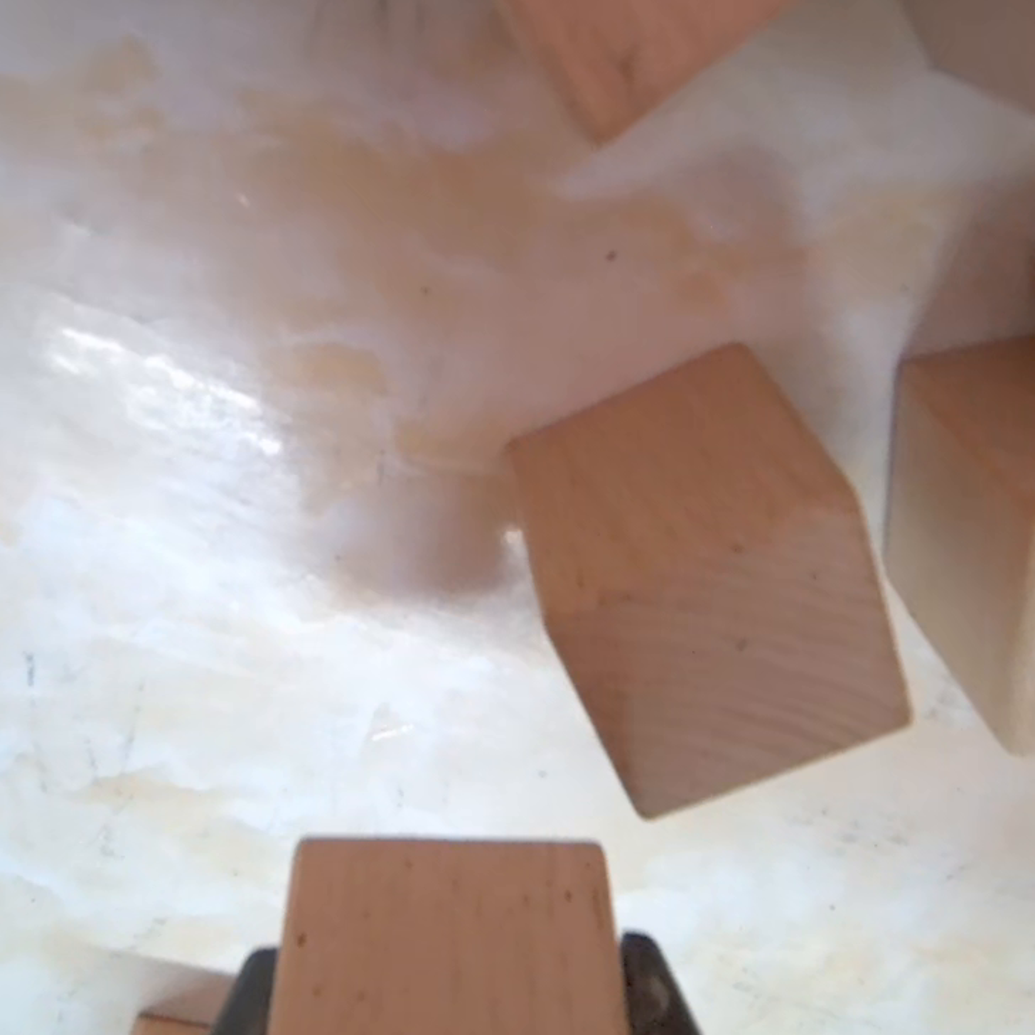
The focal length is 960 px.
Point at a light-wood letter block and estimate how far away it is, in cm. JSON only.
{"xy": [708, 585], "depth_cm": 8.5}
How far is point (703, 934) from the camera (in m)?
0.158
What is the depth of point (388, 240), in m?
0.099
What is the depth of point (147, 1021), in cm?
16.5
